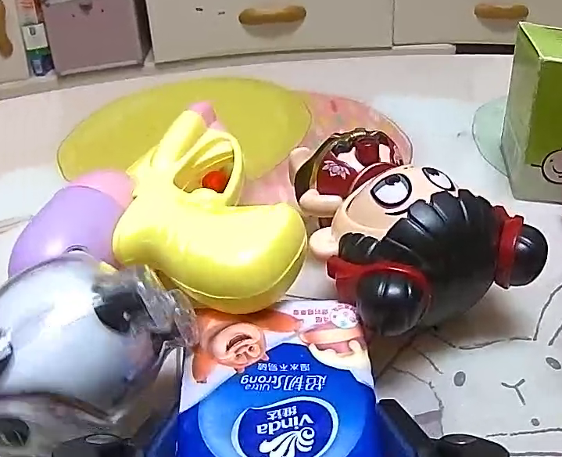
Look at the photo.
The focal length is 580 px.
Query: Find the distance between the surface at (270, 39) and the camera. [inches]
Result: 48.6 inches.
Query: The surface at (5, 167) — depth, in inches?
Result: 12.0 inches.
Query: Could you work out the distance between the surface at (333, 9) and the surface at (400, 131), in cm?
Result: 99.0 centimetres.
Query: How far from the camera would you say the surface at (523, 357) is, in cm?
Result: 18.5 centimetres.
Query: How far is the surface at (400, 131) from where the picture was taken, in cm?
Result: 30.9 centimetres.
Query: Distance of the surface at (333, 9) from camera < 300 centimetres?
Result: Yes.
